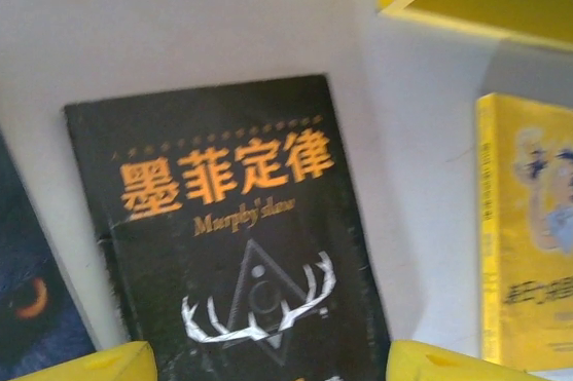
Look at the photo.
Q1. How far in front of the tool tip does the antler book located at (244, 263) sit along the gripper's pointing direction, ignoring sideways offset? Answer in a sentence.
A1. The fingertips would draw even with the antler book located at (244, 263) after a forward move of 0.111 m.

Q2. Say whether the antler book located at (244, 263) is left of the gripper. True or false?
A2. True.

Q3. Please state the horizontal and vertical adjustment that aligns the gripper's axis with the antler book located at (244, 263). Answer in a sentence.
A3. The sideways and vertical offset from the gripper's axis to the antler book located at (244, 263) is 0.013 m to the left and 0.045 m down.

